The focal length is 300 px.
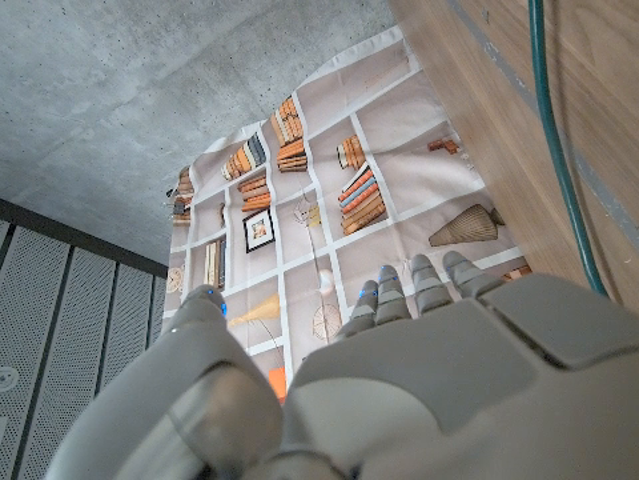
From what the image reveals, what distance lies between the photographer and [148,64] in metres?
0.941

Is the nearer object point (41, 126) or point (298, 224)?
point (298, 224)

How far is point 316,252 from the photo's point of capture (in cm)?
69.1

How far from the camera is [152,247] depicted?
1593 mm

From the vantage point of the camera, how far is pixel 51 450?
41.81 inches

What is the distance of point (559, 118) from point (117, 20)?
1.050 meters

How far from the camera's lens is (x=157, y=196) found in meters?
1.338

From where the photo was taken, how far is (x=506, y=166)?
41.9 cm

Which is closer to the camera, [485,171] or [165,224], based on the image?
[485,171]

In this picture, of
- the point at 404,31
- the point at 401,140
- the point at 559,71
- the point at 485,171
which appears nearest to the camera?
the point at 559,71

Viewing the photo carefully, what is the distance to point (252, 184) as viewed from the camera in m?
0.925

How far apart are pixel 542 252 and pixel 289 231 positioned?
53.8 centimetres

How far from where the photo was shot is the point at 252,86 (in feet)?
3.371

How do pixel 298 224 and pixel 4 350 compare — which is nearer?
pixel 298 224

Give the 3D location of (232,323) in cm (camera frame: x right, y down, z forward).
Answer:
(-20.4, 18.3, 72.4)

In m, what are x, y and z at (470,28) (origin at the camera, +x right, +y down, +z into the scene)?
(0.203, -0.258, 0.385)

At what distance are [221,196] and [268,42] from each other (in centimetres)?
45.6

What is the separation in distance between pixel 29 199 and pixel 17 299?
0.357m

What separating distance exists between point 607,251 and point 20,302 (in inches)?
64.62

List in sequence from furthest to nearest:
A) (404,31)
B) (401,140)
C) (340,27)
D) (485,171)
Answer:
1. (340,27)
2. (404,31)
3. (401,140)
4. (485,171)

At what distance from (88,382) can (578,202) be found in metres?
1.573

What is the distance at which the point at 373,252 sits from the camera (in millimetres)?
618

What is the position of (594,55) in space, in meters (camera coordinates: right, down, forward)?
(0.198, -0.122, 0.199)
